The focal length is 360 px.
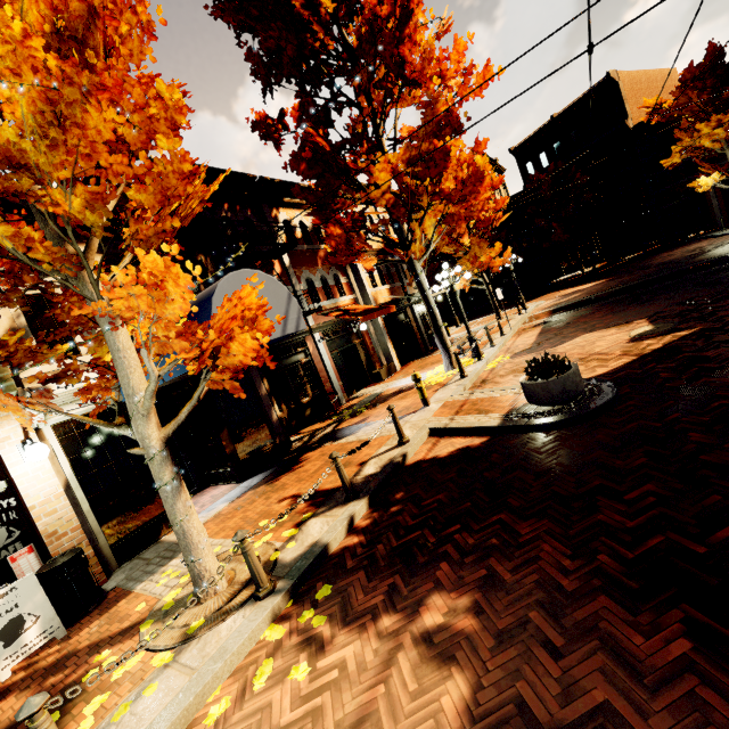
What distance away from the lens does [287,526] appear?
6.02 meters

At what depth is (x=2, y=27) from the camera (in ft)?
10.2

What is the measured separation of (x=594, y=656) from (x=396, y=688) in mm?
1471

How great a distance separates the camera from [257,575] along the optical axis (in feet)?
14.3

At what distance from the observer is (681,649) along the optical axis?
2389 millimetres

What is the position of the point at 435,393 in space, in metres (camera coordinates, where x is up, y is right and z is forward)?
(-0.86, 2.10, 10.77)

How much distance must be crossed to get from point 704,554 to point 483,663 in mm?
2011

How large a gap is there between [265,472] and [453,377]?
644cm

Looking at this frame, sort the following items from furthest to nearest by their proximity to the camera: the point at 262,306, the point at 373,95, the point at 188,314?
the point at 373,95, the point at 188,314, the point at 262,306

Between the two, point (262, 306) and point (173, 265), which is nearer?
point (173, 265)

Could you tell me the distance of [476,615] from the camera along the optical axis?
3.22m

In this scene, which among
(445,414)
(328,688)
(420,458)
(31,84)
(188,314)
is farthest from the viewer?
(445,414)

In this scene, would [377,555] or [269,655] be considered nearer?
[269,655]

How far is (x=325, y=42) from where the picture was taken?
1082 centimetres

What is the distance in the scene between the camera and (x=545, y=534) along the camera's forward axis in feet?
12.6

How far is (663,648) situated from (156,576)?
6.68 m

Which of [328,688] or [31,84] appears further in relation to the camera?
[31,84]

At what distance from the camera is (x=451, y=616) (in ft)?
10.8

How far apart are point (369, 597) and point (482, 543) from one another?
4.48 feet

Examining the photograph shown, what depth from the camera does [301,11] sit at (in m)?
9.75

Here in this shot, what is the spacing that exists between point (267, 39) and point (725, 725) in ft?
50.2

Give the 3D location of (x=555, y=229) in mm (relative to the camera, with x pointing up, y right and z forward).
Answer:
(13621, 19253, 36781)

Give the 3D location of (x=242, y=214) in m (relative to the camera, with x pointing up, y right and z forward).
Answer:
(5.44, -4.45, 13.24)
